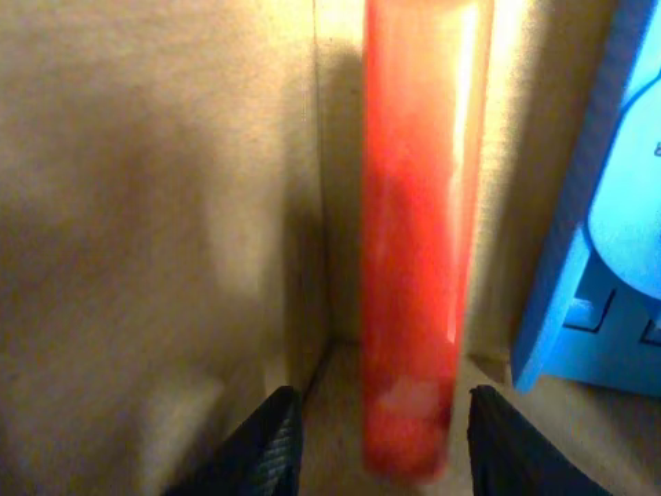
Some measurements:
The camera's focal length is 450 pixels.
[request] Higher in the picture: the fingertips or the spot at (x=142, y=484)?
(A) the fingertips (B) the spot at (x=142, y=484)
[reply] (A)
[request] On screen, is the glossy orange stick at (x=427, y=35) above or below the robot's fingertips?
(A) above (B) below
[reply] (A)
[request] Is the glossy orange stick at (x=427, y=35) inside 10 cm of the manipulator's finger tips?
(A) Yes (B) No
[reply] (A)
